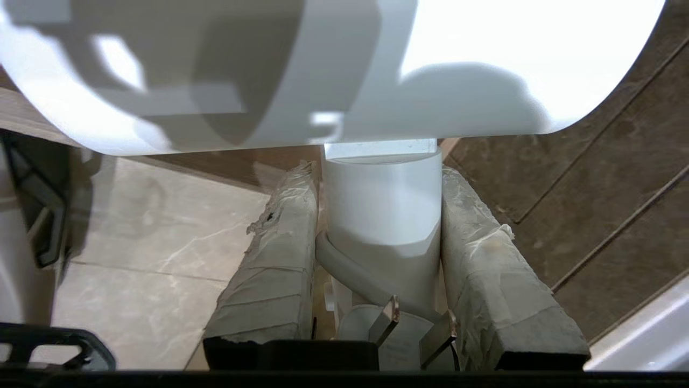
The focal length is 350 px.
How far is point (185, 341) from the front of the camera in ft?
2.51

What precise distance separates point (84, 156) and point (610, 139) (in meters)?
0.58

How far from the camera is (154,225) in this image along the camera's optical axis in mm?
558

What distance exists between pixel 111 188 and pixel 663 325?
0.62 m

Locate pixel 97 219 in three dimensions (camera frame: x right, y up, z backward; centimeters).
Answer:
(-37.7, -3.5, -52.0)

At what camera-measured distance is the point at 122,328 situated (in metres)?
0.68

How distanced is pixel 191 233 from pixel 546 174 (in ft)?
1.74

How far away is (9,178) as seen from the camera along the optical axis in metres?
0.32

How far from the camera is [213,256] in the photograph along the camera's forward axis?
63.5cm

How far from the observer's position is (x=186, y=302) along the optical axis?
687 millimetres

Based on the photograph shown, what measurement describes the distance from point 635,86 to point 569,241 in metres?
0.12

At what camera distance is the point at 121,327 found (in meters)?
0.68

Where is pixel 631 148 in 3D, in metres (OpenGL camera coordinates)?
(0.191, 0.032, -0.231)

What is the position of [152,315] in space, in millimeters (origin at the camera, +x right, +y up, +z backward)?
(-384, -237, -681)

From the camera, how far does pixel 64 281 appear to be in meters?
0.57

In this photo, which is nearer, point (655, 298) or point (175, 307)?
point (655, 298)

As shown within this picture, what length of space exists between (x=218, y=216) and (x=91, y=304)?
0.962ft

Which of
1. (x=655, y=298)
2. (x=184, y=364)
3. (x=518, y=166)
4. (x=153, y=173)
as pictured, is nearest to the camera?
(x=655, y=298)

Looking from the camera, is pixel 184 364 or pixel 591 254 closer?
pixel 591 254

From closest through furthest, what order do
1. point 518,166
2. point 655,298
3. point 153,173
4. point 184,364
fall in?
point 655,298, point 518,166, point 153,173, point 184,364

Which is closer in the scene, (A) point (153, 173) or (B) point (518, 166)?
(B) point (518, 166)

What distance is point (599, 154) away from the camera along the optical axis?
0.25 metres

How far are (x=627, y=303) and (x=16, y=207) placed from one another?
515 mm
